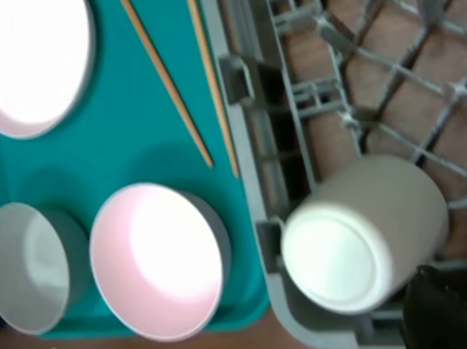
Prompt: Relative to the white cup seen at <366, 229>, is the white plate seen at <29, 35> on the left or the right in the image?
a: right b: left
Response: b

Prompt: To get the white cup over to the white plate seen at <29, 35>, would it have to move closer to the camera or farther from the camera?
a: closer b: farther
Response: b

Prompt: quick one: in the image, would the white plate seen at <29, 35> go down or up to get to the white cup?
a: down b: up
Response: a

